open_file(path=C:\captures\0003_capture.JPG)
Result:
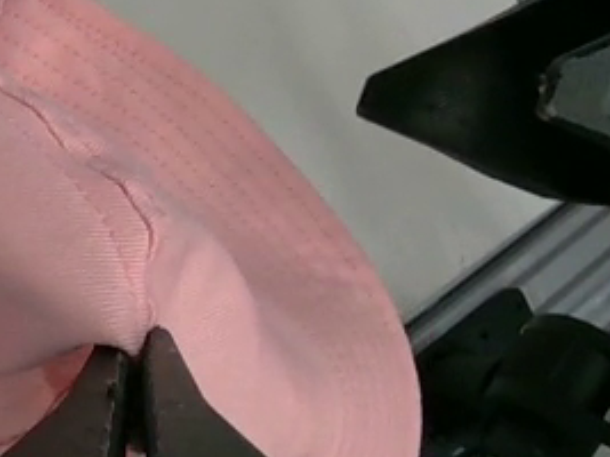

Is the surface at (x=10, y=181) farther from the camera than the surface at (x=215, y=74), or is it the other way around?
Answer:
I think the surface at (x=215, y=74).
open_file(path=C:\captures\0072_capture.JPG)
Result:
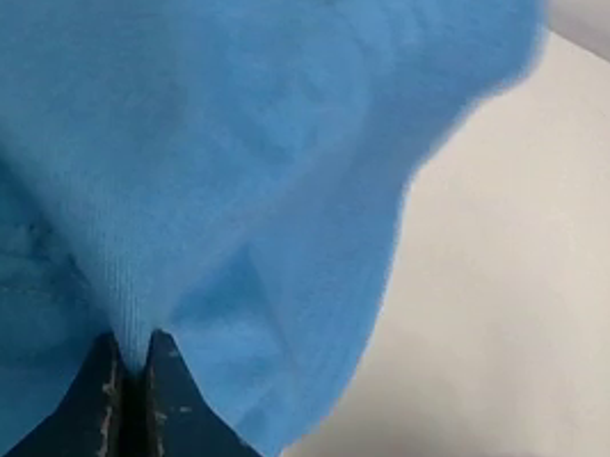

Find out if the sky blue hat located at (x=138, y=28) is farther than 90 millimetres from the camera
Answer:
Yes
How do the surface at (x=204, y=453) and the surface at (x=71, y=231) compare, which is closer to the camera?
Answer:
The surface at (x=204, y=453), it seems.
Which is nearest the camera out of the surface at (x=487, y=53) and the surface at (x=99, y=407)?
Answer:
Pretty sure it's the surface at (x=99, y=407).
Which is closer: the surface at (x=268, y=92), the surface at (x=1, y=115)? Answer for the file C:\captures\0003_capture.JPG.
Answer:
I'd say the surface at (x=1, y=115).
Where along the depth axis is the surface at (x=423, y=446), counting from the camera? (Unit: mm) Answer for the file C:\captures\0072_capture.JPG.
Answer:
That's 648 millimetres.
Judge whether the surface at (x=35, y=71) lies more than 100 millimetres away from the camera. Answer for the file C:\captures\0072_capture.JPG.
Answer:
Yes
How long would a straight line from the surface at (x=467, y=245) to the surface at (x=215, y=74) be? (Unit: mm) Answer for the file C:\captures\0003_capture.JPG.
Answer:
Somewhere around 236 millimetres.
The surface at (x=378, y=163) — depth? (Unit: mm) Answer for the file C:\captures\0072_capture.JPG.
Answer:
It's roughly 192 millimetres from the lens.
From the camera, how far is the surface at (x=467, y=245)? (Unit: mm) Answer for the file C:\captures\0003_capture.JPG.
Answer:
Somewhere near 696 millimetres.
